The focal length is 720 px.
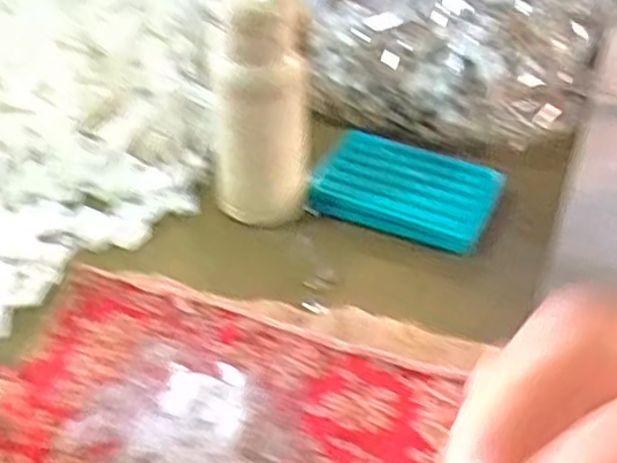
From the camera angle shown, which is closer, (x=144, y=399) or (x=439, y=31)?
(x=144, y=399)

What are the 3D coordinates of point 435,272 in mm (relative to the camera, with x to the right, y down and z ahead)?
(91, 29, 517)

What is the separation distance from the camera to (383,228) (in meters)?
0.548

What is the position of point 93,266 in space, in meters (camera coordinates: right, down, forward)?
(-0.149, 0.024, 0.503)

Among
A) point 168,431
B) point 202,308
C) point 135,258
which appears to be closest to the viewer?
point 168,431

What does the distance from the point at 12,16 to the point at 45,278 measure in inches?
10.99

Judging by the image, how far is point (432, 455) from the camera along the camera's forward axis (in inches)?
15.21

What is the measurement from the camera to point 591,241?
1.660 metres

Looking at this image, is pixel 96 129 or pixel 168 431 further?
pixel 96 129

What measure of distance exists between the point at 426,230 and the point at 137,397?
0.241 m

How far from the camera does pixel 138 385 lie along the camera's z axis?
0.423 m

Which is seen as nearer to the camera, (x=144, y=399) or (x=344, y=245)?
(x=144, y=399)

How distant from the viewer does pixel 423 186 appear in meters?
0.565

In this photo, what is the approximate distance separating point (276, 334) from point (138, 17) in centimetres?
36.0

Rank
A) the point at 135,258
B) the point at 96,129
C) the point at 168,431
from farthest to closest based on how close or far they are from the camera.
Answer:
the point at 96,129 > the point at 135,258 > the point at 168,431

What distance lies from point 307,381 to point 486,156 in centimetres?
29.5

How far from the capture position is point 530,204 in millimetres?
571

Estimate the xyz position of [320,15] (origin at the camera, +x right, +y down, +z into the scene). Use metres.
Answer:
(0.011, -0.204, 0.684)

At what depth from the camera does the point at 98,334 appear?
1.489 ft

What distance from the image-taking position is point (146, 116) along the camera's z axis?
2.023 feet

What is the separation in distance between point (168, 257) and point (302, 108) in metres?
0.145

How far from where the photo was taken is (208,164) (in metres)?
0.599

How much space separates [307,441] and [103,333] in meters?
0.151
